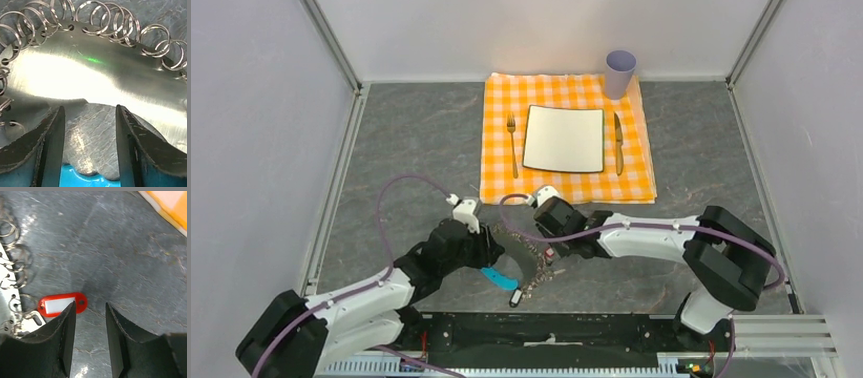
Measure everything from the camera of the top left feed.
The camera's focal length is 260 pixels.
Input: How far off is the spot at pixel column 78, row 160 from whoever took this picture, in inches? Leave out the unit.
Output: 6.8
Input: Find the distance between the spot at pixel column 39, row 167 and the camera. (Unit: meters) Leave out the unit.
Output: 0.080
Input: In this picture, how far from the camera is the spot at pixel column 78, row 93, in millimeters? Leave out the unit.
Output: 170
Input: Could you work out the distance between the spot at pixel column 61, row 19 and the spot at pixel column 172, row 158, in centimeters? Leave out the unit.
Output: 11.5
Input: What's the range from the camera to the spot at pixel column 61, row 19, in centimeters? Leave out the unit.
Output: 16.3
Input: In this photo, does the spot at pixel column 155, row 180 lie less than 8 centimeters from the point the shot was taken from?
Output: yes
